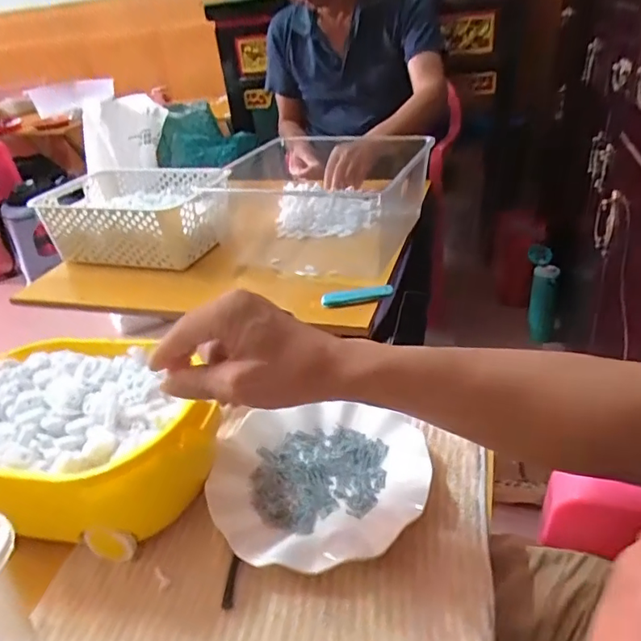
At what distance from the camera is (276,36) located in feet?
4.294

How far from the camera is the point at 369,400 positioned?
35.1 centimetres

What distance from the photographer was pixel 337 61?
1.252 meters

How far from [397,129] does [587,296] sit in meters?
0.666

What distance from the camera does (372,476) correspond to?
449mm

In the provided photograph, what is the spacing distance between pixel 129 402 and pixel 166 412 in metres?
0.039

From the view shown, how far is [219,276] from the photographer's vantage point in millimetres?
857

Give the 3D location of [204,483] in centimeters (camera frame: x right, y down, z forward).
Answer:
(-9.7, 13.7, 43.7)

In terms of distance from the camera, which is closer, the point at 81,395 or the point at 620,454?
the point at 620,454

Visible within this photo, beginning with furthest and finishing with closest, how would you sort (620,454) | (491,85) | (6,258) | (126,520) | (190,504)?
(6,258) > (491,85) > (190,504) > (126,520) > (620,454)

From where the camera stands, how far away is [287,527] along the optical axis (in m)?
0.411

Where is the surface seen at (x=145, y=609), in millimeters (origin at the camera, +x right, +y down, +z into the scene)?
(-125, 207, 375)

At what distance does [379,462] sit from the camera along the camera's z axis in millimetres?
457

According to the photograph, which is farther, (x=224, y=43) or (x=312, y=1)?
(x=224, y=43)

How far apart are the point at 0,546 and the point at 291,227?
0.736 metres

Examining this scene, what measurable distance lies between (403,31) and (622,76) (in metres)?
0.487

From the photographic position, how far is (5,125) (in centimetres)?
237.3

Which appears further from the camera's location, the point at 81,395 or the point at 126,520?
the point at 81,395

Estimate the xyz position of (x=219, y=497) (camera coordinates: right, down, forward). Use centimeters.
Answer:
(-8.3, 14.5, 42.8)

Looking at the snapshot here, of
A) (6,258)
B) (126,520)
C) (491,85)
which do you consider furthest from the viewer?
(6,258)

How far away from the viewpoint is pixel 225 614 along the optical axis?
1.201ft

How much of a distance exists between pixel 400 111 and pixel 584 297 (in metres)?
0.686

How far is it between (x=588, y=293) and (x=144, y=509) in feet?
4.319
